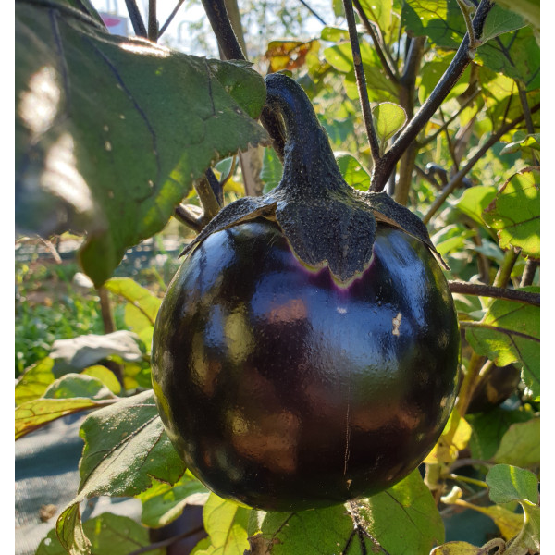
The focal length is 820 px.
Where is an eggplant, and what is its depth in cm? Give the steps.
Location: (307, 337)
Opposite edges: (292, 507), (303, 92)
Apparent span = sqrt((303 - 292)^2 + (507 - 92)^2) = 415 px
Real span: about 16.1 cm
Depth = focal length * real span / apparent span = 820 * 16.1 / 415 = 31.8 cm
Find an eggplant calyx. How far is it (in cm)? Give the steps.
Location: (316, 197)
Opposite edges: (266, 77), (368, 264)
Apparent span = sqrt((368 - 266)^2 + (264 - 77)^2) = 213 px
Real span: about 8.7 cm
Depth = focal length * real span / apparent span = 820 * 8.7 / 213 = 33.5 cm
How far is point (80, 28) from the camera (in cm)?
27.7
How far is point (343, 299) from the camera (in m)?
0.31
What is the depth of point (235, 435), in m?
0.32
